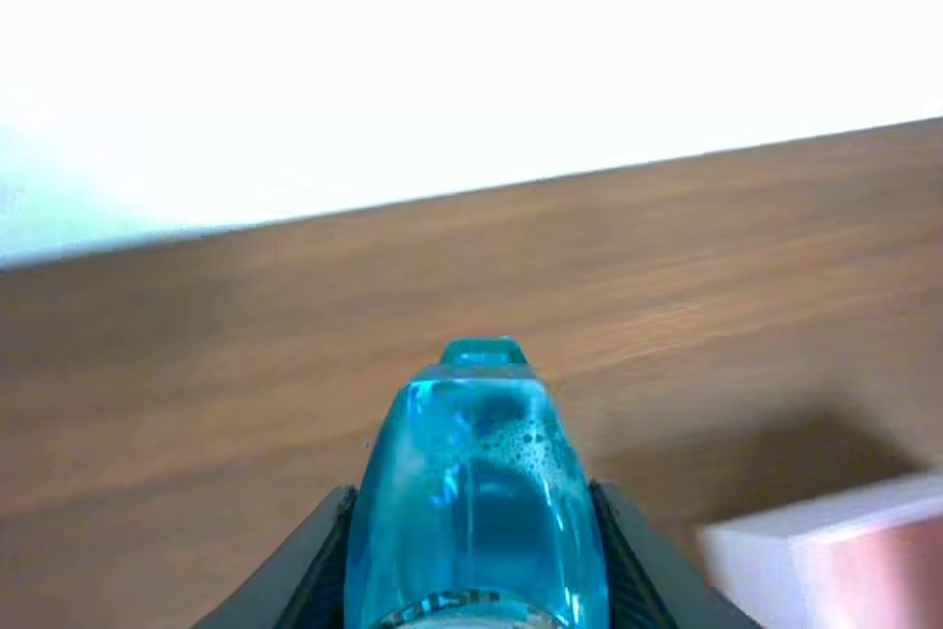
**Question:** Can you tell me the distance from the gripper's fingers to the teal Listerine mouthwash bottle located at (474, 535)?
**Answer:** Around 2.4 centimetres.

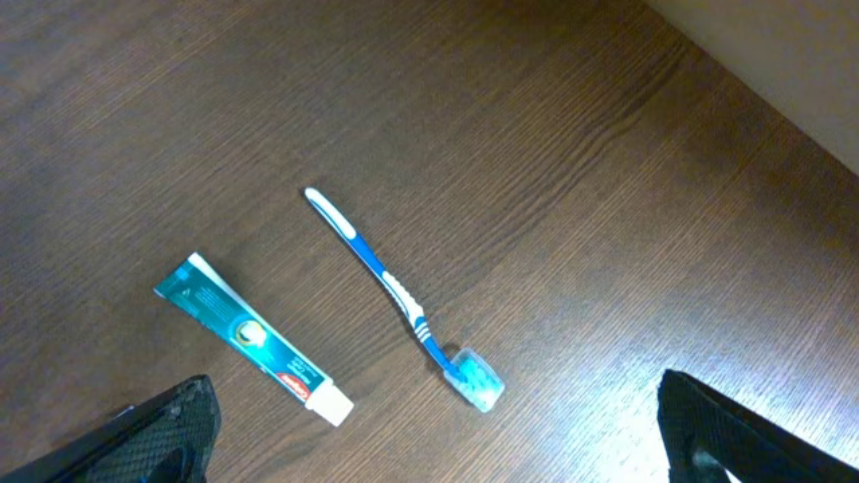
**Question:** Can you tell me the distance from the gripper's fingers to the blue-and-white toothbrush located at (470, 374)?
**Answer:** Around 18.7 centimetres.

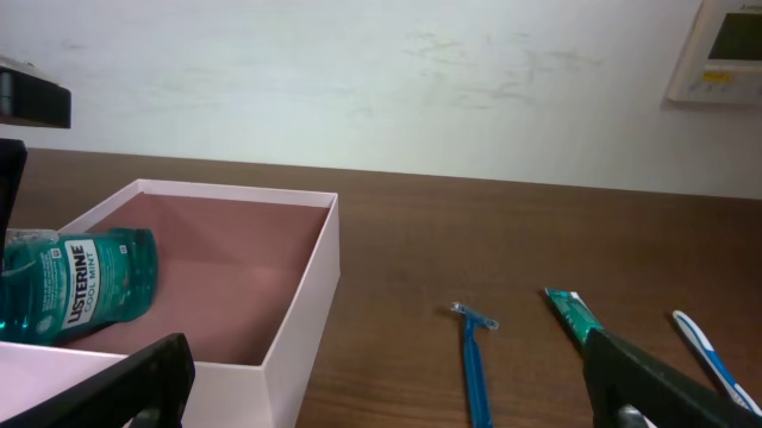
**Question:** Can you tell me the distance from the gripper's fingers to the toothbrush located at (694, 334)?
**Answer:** Around 35.9 centimetres.

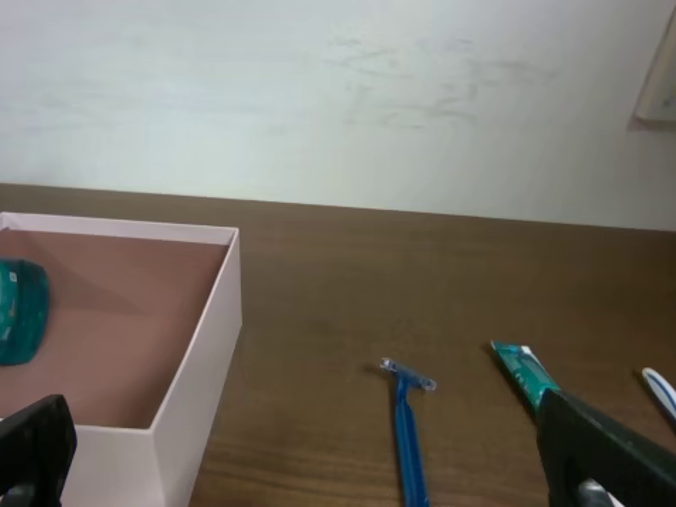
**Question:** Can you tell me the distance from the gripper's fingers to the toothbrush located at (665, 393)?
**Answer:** Around 36.0 centimetres.

